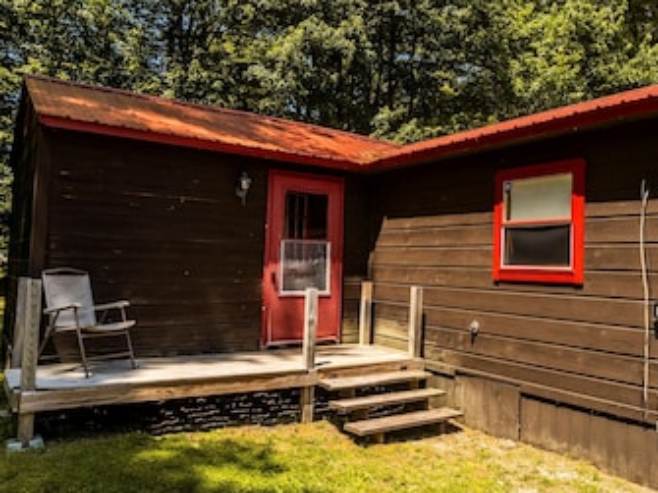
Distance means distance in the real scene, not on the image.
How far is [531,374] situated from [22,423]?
4.16 metres

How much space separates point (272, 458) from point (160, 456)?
2.72ft

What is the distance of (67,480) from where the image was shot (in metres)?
4.38

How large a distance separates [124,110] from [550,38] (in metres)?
10.9

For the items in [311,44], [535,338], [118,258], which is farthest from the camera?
[311,44]

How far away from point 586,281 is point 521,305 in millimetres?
795

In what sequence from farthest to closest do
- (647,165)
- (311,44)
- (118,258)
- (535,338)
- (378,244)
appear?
(311,44) > (378,244) > (118,258) > (535,338) > (647,165)

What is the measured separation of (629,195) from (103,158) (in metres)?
5.00

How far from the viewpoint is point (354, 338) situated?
7.83 m

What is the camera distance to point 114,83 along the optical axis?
14.7m

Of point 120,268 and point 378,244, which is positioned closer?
point 120,268

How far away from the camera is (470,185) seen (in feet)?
20.4

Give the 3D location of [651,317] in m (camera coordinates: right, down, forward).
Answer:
(2.50, 0.56, 4.27)

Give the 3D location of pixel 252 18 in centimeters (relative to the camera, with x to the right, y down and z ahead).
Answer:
(-182, -572, 1527)

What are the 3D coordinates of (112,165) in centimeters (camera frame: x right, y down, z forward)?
(-209, -81, 639)

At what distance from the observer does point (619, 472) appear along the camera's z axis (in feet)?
14.7

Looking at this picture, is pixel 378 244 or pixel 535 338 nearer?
pixel 535 338

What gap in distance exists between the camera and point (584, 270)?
4846mm

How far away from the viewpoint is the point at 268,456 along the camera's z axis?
4967 mm

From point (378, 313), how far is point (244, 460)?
3190 millimetres

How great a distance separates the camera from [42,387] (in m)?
5.14

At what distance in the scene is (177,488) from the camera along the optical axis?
4.26 m

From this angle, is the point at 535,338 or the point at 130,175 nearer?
the point at 535,338
